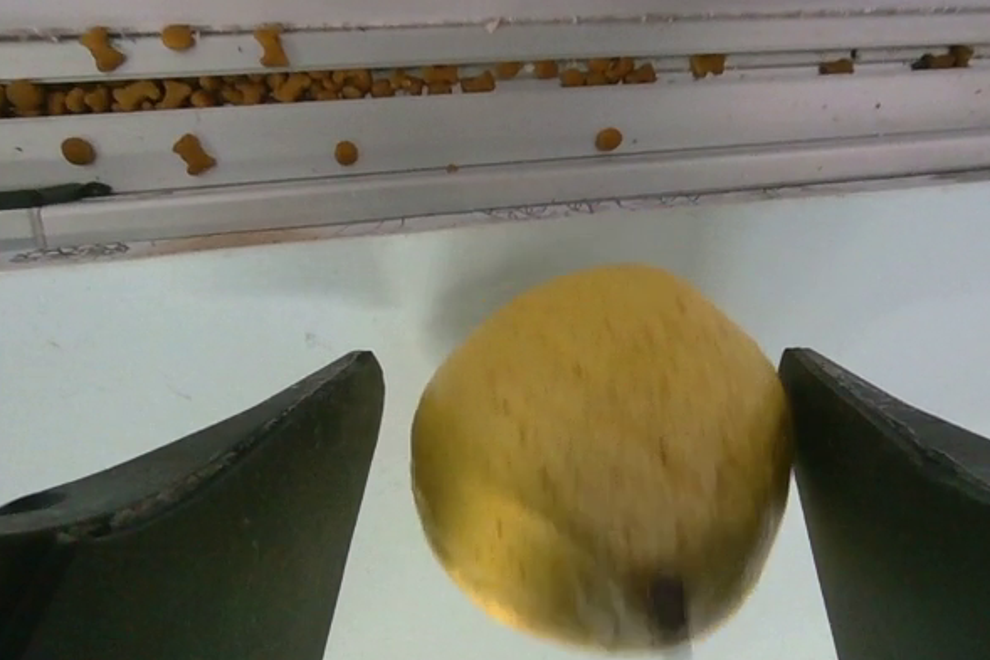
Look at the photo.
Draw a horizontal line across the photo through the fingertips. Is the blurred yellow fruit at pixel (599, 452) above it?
No.

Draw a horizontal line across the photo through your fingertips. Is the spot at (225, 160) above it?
Yes.

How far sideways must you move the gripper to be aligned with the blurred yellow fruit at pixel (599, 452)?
About 0.4 centimetres to the right, I think.

